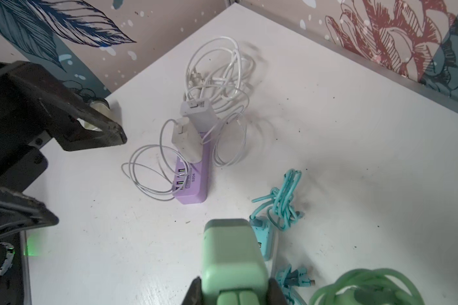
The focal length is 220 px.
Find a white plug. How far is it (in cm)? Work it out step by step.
Pixel: (187, 138)
Endpoints: (175, 124), (201, 160)
Span in pixels = sqrt((201 - 175)^2 + (160 - 124)^2) = 44 px
Physical span ≈ 6.9 cm
Distance = focal length * physical span / span in pixels = 220 * 6.9 / 44 = 34.5 cm
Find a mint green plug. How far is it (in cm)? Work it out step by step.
Pixel: (234, 273)
Endpoints: (201, 290), (266, 291)
Span in pixels = sqrt((266 - 201)^2 + (291 - 290)^2) = 65 px
Physical span ≈ 2.4 cm
Distance = focal length * physical span / span in pixels = 220 * 2.4 / 65 = 8.1 cm
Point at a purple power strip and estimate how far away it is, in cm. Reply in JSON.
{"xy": [191, 194], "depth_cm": 34.8}
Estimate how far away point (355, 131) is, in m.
0.356
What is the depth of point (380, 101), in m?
0.370
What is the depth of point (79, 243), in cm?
39.7
